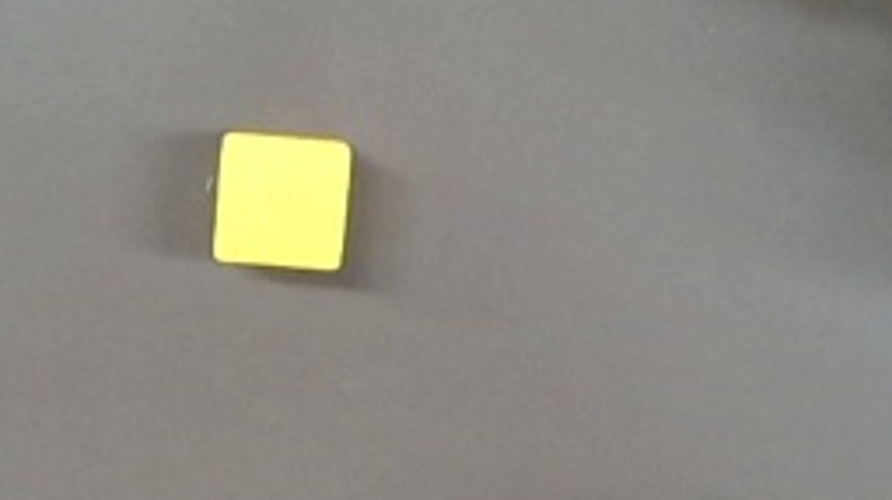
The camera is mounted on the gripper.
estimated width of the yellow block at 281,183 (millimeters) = 50
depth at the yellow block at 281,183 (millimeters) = 522
